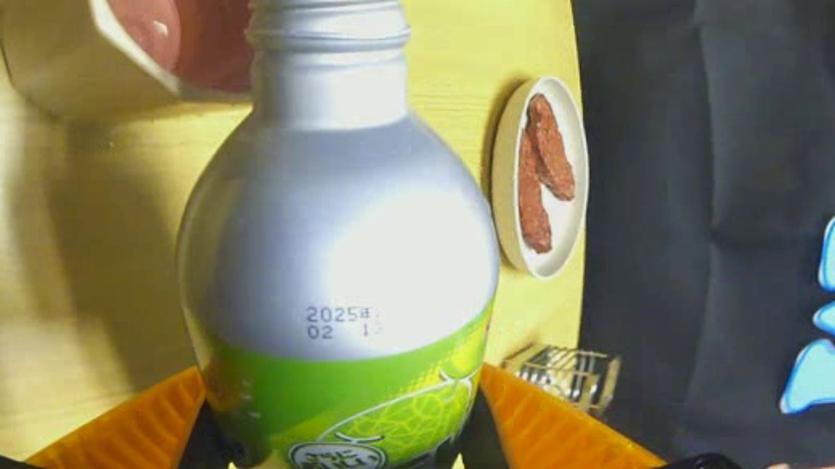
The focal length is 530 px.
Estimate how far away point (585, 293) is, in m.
0.69
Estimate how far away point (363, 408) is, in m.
0.09
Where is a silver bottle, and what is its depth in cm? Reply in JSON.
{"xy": [334, 238], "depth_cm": 8.2}
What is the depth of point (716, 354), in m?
0.55
